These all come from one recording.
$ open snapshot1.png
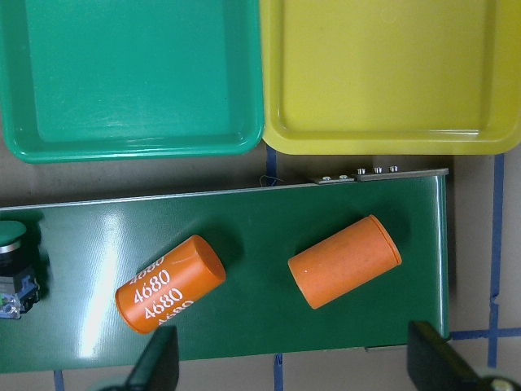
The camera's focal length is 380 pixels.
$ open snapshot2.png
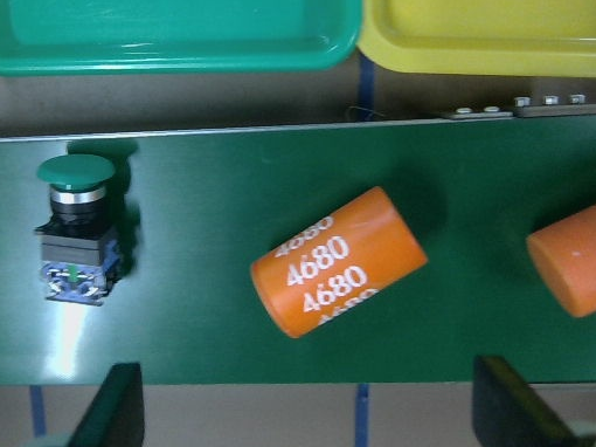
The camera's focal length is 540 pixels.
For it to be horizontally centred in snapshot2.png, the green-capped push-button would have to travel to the right.
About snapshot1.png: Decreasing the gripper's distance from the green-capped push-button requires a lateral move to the left.
